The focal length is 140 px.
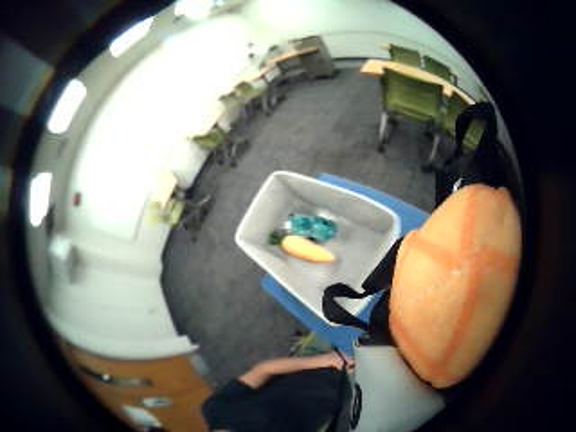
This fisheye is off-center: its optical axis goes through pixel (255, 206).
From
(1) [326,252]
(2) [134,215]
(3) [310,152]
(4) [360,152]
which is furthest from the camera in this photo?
(2) [134,215]

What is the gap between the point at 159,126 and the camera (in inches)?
70.28

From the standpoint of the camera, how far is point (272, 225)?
464 mm

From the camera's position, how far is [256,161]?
187.8 cm

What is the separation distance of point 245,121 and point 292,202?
2.76 metres

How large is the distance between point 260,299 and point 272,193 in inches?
44.20

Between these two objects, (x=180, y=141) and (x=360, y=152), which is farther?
(x=180, y=141)

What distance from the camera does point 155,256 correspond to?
7.651 feet

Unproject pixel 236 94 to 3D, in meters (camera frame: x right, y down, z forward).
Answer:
(-0.374, -2.169, 2.199)

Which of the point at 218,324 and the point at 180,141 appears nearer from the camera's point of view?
the point at 218,324

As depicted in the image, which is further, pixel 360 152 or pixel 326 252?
pixel 360 152

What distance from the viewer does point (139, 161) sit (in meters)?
1.76

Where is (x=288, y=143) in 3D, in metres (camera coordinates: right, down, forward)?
(0.426, -0.834, 1.693)

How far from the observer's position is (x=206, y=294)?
144.2 cm

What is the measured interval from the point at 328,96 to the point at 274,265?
2.62 metres

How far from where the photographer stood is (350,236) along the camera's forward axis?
13.48 inches

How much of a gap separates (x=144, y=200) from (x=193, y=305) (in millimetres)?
1845

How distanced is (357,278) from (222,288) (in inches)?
56.74

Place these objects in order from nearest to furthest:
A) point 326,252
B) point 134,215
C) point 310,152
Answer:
1. point 326,252
2. point 310,152
3. point 134,215

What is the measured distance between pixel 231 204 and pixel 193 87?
2296 mm

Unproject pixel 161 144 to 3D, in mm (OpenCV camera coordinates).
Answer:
(-1580, -1037, 1911)

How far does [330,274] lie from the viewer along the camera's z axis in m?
0.33

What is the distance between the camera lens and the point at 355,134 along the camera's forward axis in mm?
1230
